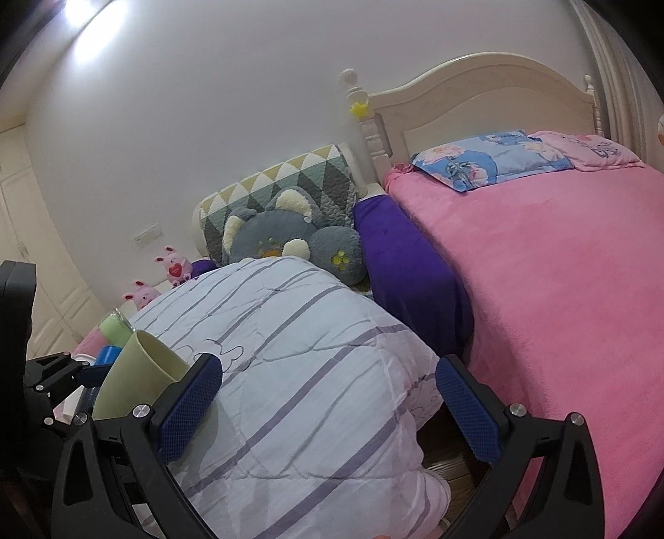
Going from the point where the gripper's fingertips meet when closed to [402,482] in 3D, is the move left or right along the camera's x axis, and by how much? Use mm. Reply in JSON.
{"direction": "right", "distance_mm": 41}

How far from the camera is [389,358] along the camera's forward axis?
0.583 ft

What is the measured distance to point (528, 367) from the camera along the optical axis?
0.250 meters

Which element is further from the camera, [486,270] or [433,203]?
[433,203]

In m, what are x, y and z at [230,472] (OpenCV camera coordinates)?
(-0.061, 0.118, 0.121)

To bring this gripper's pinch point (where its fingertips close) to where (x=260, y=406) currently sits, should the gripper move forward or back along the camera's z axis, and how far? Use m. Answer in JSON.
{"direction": "forward", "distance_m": 0.031}

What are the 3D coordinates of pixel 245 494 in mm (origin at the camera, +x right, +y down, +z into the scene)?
(-47, 122, 106)

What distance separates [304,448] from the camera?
0.125m

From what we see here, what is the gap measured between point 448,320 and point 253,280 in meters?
0.354

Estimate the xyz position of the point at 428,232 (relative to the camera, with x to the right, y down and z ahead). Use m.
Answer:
(0.252, -0.130, 0.599)

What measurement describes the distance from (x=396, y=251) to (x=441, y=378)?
45.5cm

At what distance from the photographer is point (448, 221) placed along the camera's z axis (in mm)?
572

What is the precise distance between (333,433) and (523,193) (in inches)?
30.11

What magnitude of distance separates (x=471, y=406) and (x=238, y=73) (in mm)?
1236

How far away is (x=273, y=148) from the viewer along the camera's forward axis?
97.5cm

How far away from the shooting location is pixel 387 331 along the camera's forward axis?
8.22 inches

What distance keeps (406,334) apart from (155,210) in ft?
4.556

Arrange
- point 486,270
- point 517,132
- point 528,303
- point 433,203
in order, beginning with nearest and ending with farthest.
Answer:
point 528,303 < point 486,270 < point 433,203 < point 517,132

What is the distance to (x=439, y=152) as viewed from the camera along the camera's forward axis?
2.684 ft

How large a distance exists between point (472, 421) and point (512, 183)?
83.7 centimetres

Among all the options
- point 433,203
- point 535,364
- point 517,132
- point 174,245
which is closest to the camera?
point 535,364

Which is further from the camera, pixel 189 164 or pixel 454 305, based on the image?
pixel 189 164

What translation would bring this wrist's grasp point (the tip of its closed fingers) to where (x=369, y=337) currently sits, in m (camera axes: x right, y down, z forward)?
(0.032, 0.004, 0.063)

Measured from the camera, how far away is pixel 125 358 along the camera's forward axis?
12.5 cm

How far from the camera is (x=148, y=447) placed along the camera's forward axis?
48 millimetres

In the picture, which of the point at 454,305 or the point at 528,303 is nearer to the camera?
the point at 528,303

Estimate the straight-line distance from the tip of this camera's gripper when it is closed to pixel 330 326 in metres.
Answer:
0.077
